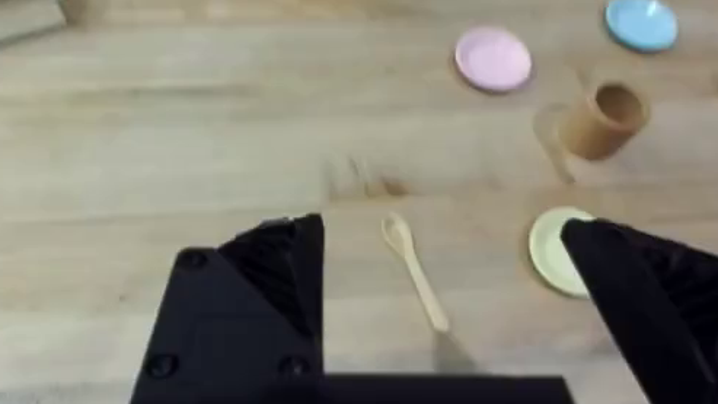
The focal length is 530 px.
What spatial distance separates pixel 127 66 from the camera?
518 mm

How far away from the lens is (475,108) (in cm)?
54.4

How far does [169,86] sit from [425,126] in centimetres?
25.7

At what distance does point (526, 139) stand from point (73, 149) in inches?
17.02

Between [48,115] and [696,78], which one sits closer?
[48,115]

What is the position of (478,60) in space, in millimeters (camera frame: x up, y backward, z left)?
(149, -567, -125)

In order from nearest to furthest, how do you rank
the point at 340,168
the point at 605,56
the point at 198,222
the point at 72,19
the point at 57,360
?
1. the point at 57,360
2. the point at 198,222
3. the point at 340,168
4. the point at 72,19
5. the point at 605,56

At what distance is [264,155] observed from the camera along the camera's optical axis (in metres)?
0.49

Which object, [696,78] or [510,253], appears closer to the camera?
[510,253]

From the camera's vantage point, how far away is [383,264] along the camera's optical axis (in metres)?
0.46

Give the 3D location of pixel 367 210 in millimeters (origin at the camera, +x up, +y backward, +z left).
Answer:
(-8, -481, -7)

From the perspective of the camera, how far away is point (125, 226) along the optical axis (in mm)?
447

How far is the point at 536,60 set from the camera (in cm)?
58.1

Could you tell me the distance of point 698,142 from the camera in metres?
0.56

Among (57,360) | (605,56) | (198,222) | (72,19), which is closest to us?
(57,360)

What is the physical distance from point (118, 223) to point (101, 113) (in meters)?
0.12

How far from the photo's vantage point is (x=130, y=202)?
17.97 inches

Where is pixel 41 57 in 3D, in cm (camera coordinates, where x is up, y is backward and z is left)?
(14.5, -51.1, 31.9)

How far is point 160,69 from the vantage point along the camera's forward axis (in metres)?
0.52

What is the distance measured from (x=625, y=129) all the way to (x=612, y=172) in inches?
2.39

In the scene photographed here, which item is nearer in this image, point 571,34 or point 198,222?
point 198,222

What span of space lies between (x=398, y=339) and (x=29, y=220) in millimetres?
328
